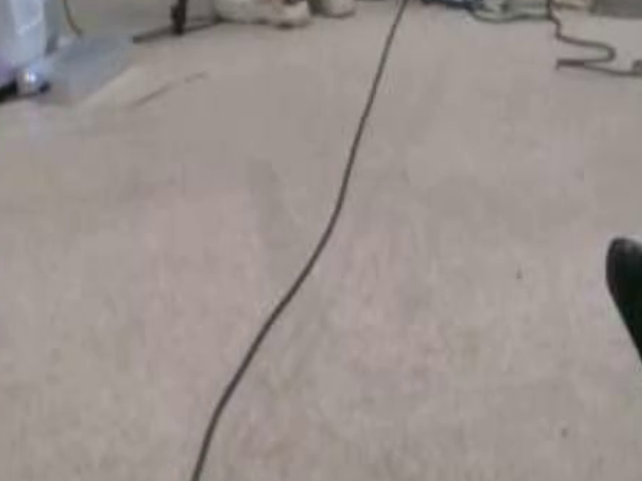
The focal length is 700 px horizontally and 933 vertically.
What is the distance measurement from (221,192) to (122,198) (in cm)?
15.6

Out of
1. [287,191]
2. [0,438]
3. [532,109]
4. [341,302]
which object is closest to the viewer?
[0,438]

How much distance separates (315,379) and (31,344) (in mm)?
337

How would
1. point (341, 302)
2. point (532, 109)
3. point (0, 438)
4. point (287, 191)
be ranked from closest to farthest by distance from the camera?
point (0, 438), point (341, 302), point (287, 191), point (532, 109)

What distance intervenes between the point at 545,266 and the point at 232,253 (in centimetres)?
41.6

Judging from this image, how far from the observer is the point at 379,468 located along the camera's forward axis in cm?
68.9

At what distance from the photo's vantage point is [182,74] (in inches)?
59.71

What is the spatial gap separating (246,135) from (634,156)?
0.651 m

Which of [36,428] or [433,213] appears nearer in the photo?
[36,428]

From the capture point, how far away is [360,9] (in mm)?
1892

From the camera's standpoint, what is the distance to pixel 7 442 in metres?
0.687

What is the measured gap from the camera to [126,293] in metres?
0.892

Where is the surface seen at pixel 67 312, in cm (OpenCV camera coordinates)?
(-31.5, 6.8, 85.4)

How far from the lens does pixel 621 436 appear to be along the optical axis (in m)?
0.734

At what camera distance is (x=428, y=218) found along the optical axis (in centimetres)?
105.8

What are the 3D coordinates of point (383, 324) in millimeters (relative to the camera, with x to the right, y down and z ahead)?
(74, 76, 864)

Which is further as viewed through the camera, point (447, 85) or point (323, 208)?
point (447, 85)

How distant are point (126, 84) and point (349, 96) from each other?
0.467 metres

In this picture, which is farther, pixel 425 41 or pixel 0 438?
pixel 425 41

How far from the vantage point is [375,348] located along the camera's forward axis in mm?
829

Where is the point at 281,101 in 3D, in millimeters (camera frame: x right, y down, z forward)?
(-80, -204, 1403)

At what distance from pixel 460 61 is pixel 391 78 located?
0.598 ft

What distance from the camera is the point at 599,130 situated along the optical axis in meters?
1.307
